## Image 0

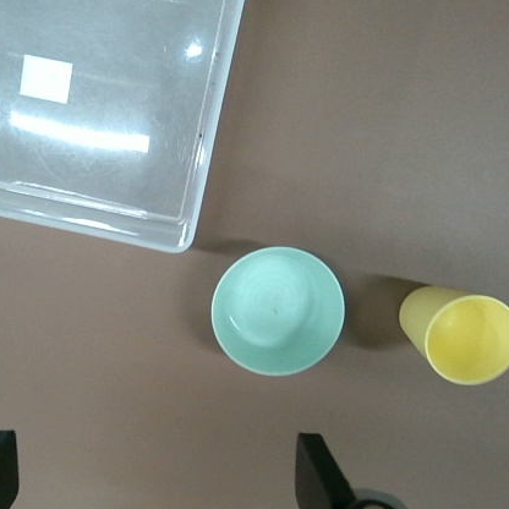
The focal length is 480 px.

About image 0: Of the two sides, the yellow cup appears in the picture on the right.
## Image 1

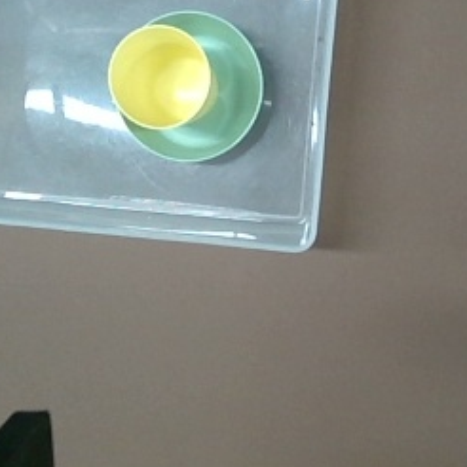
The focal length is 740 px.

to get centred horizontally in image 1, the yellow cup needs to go right.
